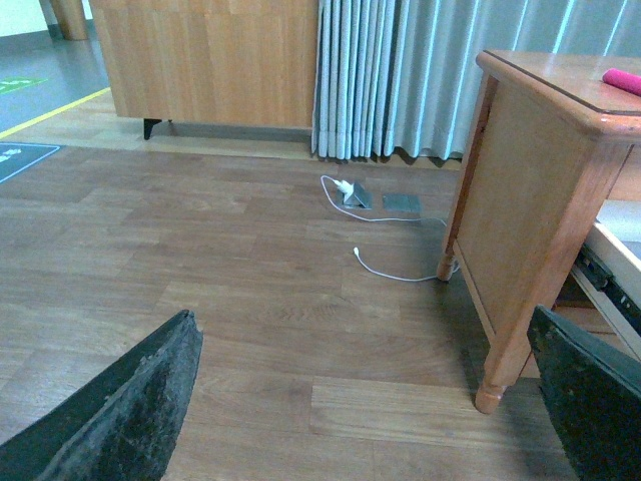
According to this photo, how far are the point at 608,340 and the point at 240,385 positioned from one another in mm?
583

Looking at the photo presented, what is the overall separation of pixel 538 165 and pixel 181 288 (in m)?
0.774

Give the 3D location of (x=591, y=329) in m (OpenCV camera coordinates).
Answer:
(0.369, 0.113, 0.539)

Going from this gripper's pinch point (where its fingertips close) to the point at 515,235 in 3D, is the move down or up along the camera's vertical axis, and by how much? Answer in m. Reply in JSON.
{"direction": "up", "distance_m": 0.036}

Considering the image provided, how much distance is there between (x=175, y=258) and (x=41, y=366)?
380 millimetres

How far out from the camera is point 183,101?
1.644m

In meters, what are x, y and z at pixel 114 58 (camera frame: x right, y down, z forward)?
(-0.813, -0.741, 1.564)

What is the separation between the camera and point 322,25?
133.2 centimetres

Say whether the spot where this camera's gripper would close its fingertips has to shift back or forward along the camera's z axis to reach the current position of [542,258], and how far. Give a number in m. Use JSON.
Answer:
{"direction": "forward", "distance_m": 0.385}

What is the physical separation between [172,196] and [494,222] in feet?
3.307

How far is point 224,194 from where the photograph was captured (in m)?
1.334

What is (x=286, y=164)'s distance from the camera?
5.132 feet

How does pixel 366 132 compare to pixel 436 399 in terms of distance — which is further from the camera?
pixel 366 132

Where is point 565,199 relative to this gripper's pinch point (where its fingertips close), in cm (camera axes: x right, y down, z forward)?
(26.5, -7.3, 34.1)

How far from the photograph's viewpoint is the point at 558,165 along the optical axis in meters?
0.461

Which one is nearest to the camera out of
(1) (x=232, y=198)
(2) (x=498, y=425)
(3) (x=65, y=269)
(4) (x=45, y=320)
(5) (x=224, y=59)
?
(2) (x=498, y=425)

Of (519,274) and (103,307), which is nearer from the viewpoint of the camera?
(519,274)

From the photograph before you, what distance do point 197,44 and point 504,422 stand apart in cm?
156.6

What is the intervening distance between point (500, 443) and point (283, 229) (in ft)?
2.487

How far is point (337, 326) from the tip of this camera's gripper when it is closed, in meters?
0.774

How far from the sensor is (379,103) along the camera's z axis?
149.3 cm

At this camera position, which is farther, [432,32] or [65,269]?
[432,32]

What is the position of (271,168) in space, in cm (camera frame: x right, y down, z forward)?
(-18.4, -29.4, 152.1)

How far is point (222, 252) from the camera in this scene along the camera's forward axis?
42.09 inches

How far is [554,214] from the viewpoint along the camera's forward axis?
0.462 m

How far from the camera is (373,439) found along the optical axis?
64.1 cm

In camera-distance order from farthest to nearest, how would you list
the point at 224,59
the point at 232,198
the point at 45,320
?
the point at 224,59
the point at 232,198
the point at 45,320
